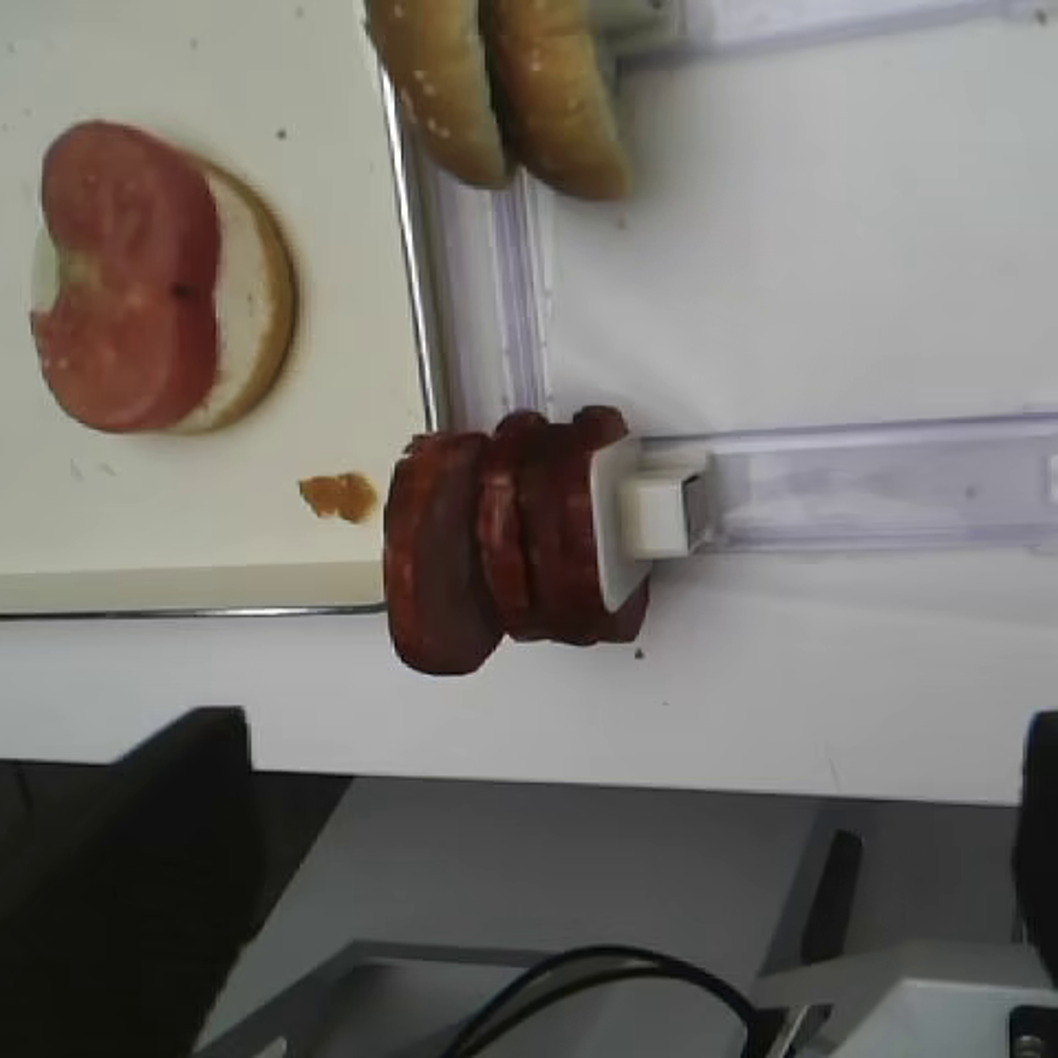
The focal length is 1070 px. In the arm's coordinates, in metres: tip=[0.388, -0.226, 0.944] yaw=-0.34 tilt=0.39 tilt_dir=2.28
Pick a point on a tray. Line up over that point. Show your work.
Tray: pixel (58, 516)
Going straight down, the gripper lands at: (861, 499)
Error right in the image ≈ -0.265 m
Error up in the image ≈ -0.021 m
Image right, in the arm's axes = (cos(yaw), sin(yaw)) = (cos(-0.34), sin(-0.34)) = (0.943, -0.333)
Image up, in the arm's axes = (-sin(yaw), cos(yaw)) = (0.333, 0.943)
Move = error right × image right + error up × image up = -0.265 × (0.943, -0.333) + (-0.021) × (0.333, 0.943) = (-0.257, 0.068) m
Target = tip + move = (0.388, -0.226) + (-0.257, 0.068) = (0.131, -0.158) m
Distance to move = √((-0.257)² + 0.068²) = 0.266 m
Lined up before moving (within 0.02 m)? 0.266 ≥ 0.02, so no
